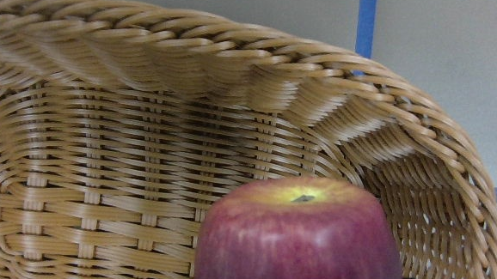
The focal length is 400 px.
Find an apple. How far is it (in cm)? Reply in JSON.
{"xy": [298, 275], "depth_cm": 12.4}
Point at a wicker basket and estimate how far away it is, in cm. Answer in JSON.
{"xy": [131, 109], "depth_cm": 22.3}
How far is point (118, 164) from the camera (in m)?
0.229
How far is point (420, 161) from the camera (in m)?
0.196
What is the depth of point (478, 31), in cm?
23.9
